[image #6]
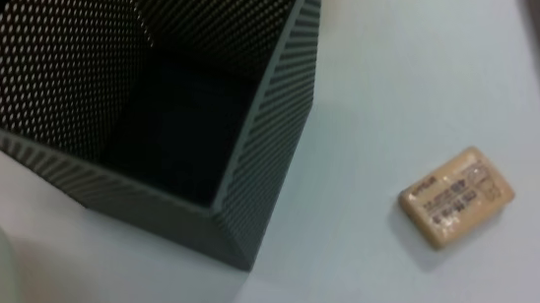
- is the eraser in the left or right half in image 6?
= right
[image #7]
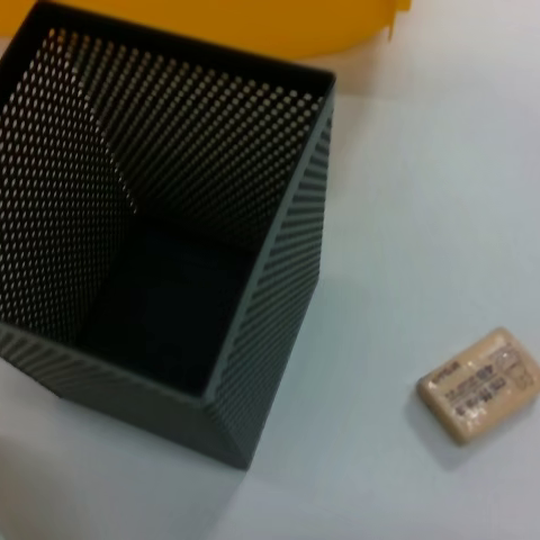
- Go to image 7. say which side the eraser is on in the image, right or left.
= right
